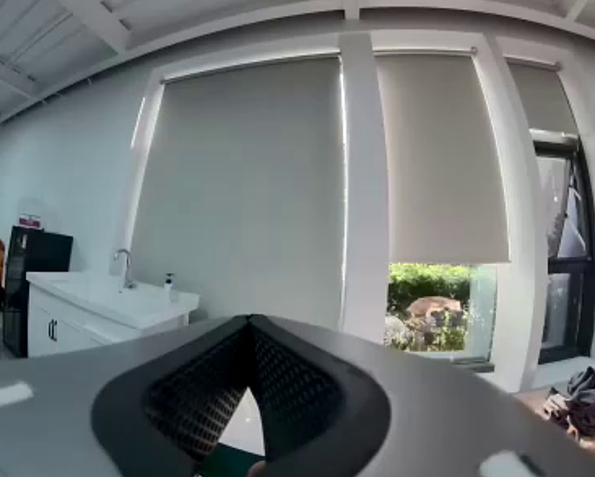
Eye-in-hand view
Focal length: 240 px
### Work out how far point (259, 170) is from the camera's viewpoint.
It's 1.5 m away.

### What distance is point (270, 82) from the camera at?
I'd estimate 1.5 m.

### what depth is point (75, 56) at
Looks like 1.4 m.

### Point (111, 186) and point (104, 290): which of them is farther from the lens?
Point (111, 186) is the more distant one.

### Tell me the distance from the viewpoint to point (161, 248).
Point (161, 248) sits about 1.6 m away.

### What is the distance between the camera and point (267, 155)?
It's roughly 1.5 m from the lens.

